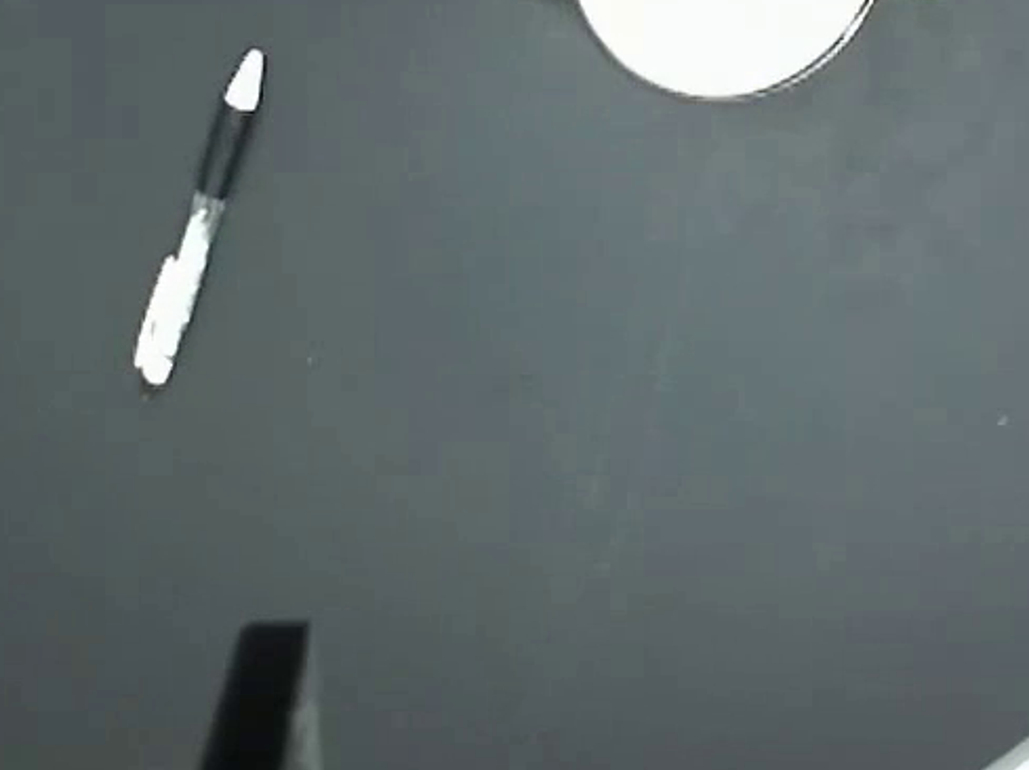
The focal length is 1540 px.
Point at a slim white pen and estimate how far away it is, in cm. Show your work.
Pixel: (184, 268)
Opposite edges: (144, 384), (256, 49)
Size in the image = √((256 - 144)² + (384 - 49)²) = 353 px
Physical size ≈ 13.4 cm
Distance from the camera = focal length × physical size / size in the image = 1540 × 13.4 / 353 = 58.5 cm
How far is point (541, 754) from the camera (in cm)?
67.2
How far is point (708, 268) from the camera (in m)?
0.577
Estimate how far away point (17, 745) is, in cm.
66.4
